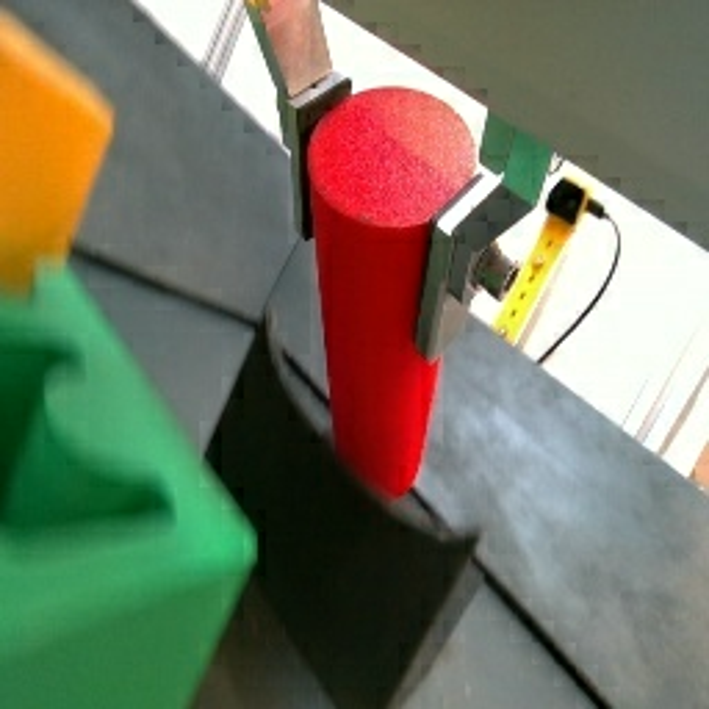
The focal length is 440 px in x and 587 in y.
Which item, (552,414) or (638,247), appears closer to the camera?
(552,414)

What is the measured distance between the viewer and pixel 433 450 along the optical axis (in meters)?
0.412

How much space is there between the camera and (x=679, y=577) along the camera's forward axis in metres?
0.351

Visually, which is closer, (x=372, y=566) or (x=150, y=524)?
(x=150, y=524)

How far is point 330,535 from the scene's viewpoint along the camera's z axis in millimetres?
174

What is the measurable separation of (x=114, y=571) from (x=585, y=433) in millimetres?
448

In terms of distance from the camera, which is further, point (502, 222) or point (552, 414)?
point (552, 414)

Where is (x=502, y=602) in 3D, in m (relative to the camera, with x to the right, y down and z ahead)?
(0.125, 0.147, 0.345)

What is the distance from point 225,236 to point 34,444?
1.282 ft

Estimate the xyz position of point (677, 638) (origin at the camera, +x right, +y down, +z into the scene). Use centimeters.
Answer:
(25.1, 16.0, 32.6)

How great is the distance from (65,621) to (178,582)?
2.4 cm

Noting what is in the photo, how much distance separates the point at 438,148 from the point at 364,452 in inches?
3.58

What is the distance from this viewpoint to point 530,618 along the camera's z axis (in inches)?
13.12

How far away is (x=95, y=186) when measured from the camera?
35.1 cm

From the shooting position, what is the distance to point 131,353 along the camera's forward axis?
0.906 ft

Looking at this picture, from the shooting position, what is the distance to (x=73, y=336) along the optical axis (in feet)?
0.441

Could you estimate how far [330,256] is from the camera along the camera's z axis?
0.400 ft

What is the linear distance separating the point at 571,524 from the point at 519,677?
142mm

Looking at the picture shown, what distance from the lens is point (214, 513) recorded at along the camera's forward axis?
0.371 ft

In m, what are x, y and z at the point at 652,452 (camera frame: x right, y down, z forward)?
(0.298, 0.070, 0.418)

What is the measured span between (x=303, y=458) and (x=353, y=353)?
59 millimetres

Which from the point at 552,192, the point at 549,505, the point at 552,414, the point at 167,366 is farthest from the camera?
the point at 552,192

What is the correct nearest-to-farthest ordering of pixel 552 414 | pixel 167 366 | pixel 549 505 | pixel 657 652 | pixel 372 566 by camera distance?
pixel 372 566
pixel 167 366
pixel 657 652
pixel 549 505
pixel 552 414
